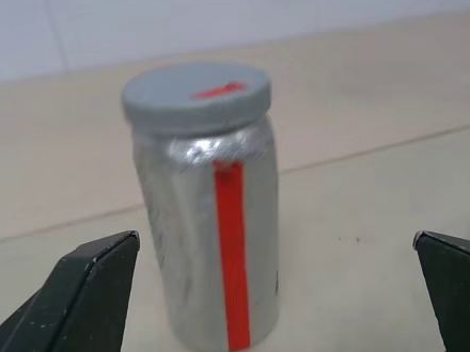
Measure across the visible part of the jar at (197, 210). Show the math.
Actual span ≈ 5.1 cm
Edge pixels: (149, 220), (278, 194)
Span in pixels = sqrt((278 - 149)^2 + (220 - 194)^2) = 132 px
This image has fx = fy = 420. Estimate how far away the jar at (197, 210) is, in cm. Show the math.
Distance from the camera = focal length * actual span / span in pixels = 420 * 5.1 / 132 = 16.2 cm
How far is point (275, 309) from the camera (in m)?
0.198
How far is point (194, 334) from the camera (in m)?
0.189
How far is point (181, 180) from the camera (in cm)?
14.2
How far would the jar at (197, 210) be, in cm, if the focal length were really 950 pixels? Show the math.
Distance from the camera = focal length * actual span / span in pixels = 950 * 5.1 / 132 = 36.7 cm
